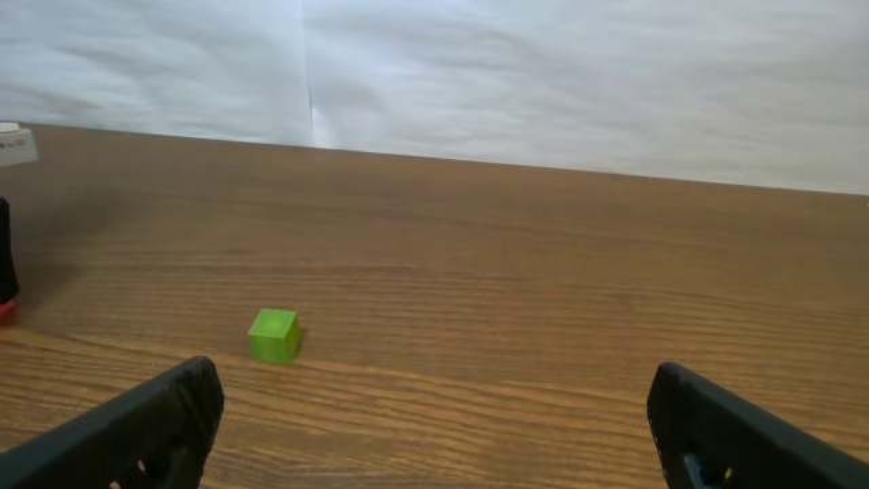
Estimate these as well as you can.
Estimate how much forward motion is left before the fingertips draw level with the green cube.
(A) 50.2 cm
(B) 29.2 cm
(C) 86.3 cm
(D) 17.0 cm
Answer:
(D) 17.0 cm
How far to the left or right of where the gripper is pointing is the green cube?
(A) 11.3 cm left
(B) 11.3 cm right
Answer:
(A) 11.3 cm left
